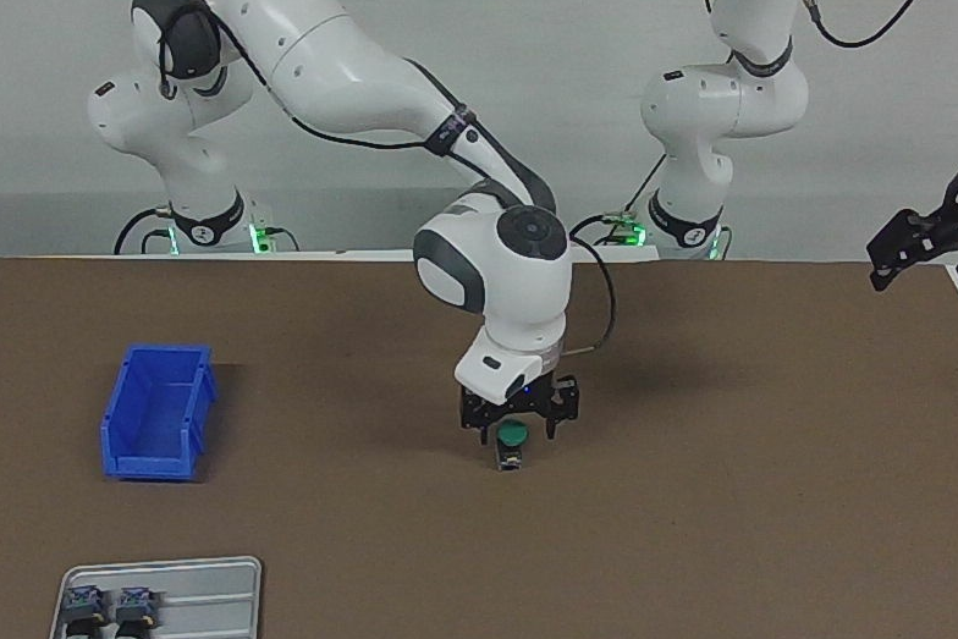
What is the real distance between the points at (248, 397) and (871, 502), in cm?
85.8
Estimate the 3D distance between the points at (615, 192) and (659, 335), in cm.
90.1
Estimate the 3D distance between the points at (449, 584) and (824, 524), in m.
0.490
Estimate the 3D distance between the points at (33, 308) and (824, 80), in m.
1.686
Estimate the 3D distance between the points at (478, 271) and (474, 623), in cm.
41.6
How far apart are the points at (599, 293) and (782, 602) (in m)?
0.541
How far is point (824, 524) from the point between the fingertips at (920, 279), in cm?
34.1
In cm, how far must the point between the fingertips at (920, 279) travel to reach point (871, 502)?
34.2
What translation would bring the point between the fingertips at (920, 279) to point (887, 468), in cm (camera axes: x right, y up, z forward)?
10.9, -21.6, 24.3
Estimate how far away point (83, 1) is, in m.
1.485
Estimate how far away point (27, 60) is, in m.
1.571
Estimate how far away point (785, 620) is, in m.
0.894
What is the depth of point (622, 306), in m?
1.193
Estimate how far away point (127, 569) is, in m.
0.917
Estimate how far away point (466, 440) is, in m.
1.042
